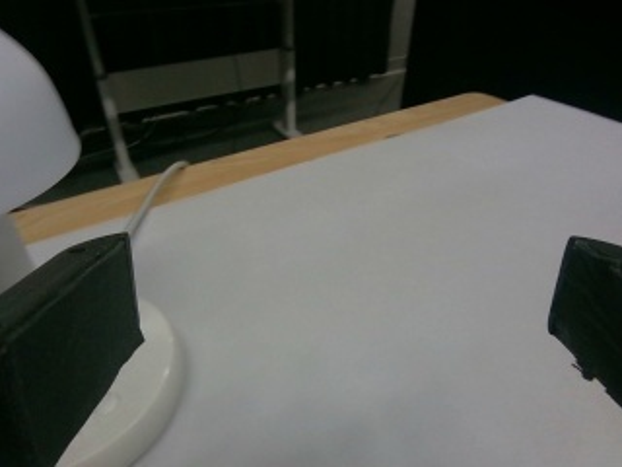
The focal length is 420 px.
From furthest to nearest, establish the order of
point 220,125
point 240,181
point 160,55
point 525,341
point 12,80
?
point 220,125
point 160,55
point 240,181
point 525,341
point 12,80

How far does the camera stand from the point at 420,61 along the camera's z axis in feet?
4.333

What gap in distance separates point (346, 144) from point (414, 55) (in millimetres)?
973

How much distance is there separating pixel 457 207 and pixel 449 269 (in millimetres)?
92

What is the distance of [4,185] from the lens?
131mm

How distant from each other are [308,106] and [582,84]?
1.458 m

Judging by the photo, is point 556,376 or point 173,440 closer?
point 173,440

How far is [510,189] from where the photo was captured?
16.38 inches

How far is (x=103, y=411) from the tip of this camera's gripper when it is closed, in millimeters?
156

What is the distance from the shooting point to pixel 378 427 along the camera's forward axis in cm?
22.4

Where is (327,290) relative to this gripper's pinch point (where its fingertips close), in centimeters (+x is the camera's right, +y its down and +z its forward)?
(0.4, 3.4, 19.1)

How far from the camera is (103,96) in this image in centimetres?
150.0

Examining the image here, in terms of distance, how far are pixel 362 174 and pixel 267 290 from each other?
0.190 m

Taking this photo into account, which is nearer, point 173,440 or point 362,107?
point 173,440

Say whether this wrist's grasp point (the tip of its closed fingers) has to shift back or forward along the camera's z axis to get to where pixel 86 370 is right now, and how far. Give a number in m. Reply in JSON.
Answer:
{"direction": "back", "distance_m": 0.042}

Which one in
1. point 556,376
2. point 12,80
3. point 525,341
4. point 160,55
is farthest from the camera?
point 160,55

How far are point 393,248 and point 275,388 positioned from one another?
0.155m

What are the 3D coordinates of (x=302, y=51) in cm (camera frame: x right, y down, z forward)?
(-4.4, -90.3, 209.0)

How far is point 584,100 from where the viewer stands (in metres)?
0.863

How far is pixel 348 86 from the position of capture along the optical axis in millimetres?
2376

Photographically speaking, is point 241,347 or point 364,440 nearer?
point 364,440

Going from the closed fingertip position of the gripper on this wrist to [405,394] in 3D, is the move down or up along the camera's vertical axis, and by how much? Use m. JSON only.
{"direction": "down", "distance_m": 0.084}

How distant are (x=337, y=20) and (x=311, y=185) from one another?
193.7 centimetres

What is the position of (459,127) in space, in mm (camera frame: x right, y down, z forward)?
(188, -134, 536)

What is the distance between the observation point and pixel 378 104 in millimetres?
2170

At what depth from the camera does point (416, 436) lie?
0.724 feet

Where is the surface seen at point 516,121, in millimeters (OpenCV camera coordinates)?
(266, -145, 550)
